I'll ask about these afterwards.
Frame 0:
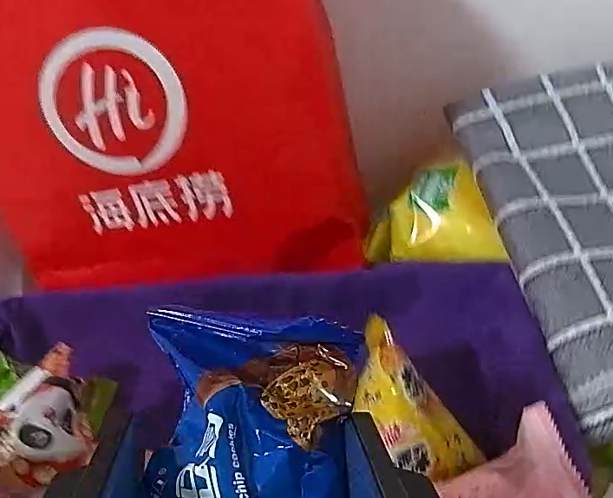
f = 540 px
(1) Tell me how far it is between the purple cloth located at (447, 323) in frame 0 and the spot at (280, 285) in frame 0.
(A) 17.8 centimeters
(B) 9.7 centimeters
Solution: B
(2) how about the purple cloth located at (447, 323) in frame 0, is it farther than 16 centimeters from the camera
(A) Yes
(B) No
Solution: A
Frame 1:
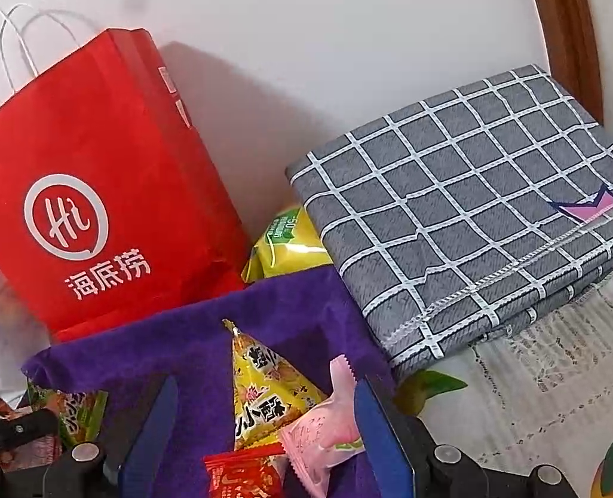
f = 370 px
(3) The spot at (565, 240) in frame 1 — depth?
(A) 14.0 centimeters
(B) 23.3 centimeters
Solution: B
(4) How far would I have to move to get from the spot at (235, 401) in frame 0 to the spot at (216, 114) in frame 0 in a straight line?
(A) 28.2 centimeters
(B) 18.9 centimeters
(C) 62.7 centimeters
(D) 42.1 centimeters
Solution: B
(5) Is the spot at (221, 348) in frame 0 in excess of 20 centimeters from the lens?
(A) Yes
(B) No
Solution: B
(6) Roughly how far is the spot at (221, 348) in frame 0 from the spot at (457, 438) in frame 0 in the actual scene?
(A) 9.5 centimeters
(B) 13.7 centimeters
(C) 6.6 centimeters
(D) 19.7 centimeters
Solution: B
